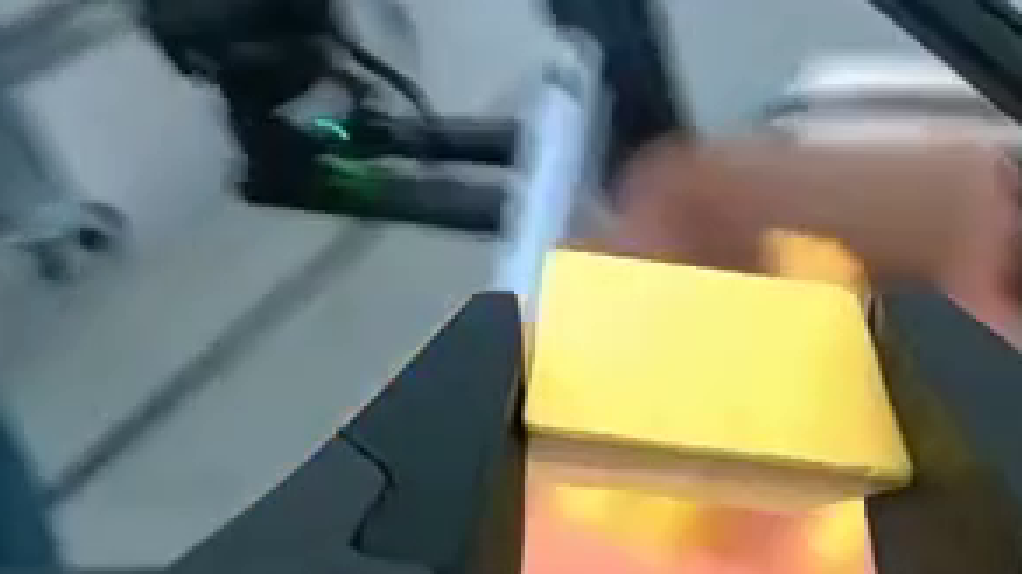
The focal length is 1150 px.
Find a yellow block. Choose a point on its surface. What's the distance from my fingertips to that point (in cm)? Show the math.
Where the fingertips would meet: at (649, 340), depth ≈ 10.9 cm
Yellow block: at (705, 379), depth ≈ 9.0 cm
Ahead = object depth - fingertip depth = 9.0 - 10.9 = -1.9 cm
Right of the fingertips ≈ 0.3 cm
Down from the fingertips ≈ 0.0 cm
Total distance = sqrt(ahead^2 + right^2 + down^2) = sqrt((-1.9)^2 + 0.3^2 + 0.0^2) = 1.9 cm
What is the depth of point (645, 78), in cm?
37.7
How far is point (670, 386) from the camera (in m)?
0.089
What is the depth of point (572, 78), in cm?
37.0
